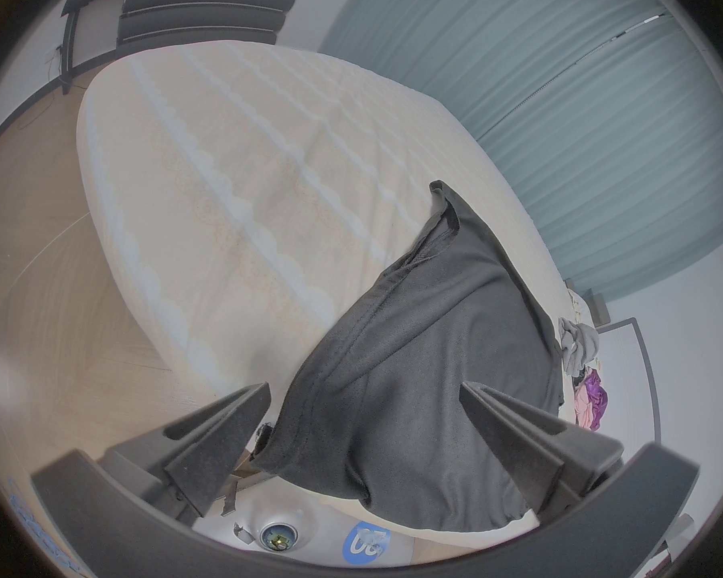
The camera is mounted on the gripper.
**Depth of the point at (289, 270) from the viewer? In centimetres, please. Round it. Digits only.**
13

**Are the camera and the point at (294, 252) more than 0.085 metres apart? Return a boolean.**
True

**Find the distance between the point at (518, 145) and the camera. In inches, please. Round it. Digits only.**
39

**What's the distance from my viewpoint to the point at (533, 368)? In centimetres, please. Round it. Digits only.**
29

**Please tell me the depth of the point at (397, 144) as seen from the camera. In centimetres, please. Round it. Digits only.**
29

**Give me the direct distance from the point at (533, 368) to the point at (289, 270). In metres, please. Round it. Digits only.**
0.41

